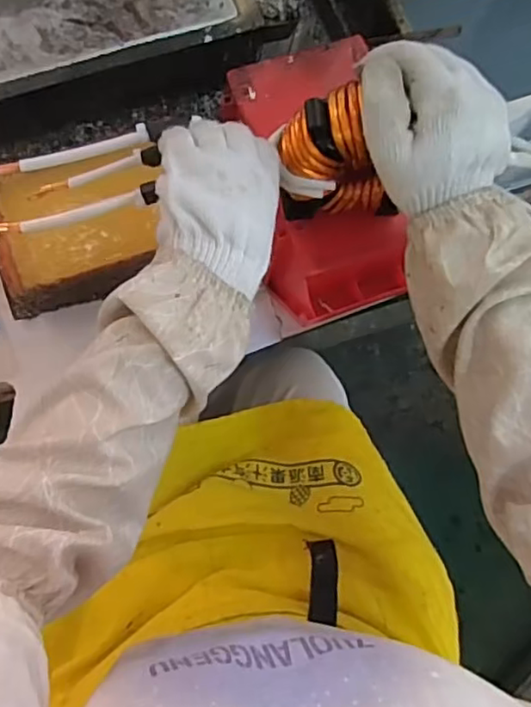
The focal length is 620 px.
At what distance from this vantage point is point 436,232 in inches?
16.16

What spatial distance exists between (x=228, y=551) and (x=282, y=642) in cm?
25.2

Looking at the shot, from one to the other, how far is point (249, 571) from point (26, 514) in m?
0.294

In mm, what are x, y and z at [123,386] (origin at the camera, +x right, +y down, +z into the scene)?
(-80, 18, 345)

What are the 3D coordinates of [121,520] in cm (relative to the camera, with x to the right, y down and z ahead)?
(-8.7, 10.0, 37.2)

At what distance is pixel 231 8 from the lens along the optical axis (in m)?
0.602

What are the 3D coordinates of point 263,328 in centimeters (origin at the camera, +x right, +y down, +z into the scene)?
(-0.3, -2.6, 63.0)

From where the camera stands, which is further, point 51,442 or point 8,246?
point 8,246

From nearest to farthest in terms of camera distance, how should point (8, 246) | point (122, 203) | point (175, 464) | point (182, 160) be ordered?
point (182, 160), point (122, 203), point (8, 246), point (175, 464)

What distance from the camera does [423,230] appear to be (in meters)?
0.418

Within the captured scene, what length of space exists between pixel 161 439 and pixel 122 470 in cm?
4.3

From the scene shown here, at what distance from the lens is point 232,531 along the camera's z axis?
57.5 centimetres

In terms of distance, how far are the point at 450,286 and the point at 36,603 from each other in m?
0.305

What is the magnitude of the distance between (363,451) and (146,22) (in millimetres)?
489

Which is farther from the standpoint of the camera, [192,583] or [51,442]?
[192,583]

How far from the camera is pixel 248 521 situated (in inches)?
22.83

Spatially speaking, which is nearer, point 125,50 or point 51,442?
point 51,442

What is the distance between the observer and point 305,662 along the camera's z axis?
31.1 centimetres

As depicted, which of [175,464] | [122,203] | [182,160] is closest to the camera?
[182,160]

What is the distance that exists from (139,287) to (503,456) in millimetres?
240

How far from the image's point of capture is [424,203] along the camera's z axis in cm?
41.2

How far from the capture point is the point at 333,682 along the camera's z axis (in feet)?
0.976

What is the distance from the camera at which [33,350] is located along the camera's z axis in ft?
1.940
